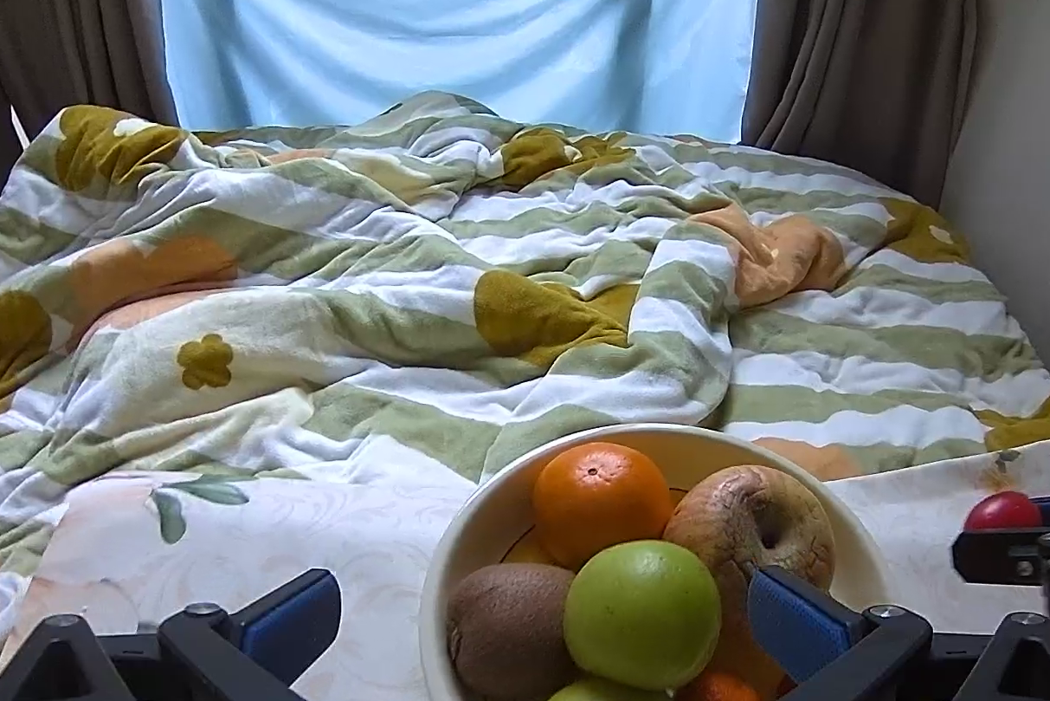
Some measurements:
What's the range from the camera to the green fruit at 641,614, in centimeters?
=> 19.1 centimeters
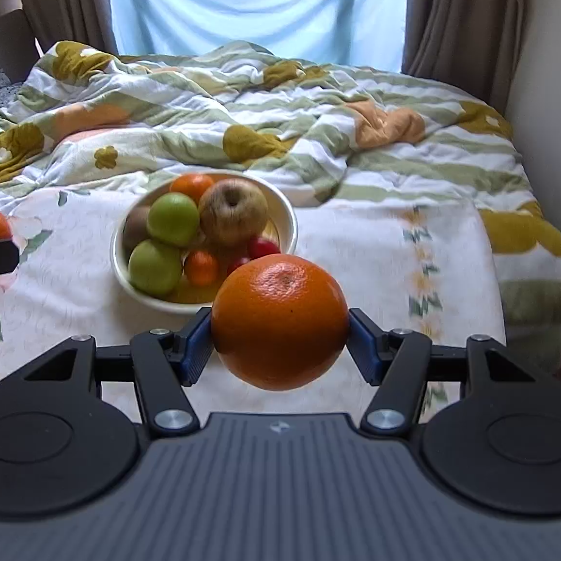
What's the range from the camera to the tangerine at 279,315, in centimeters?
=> 11.0 centimeters
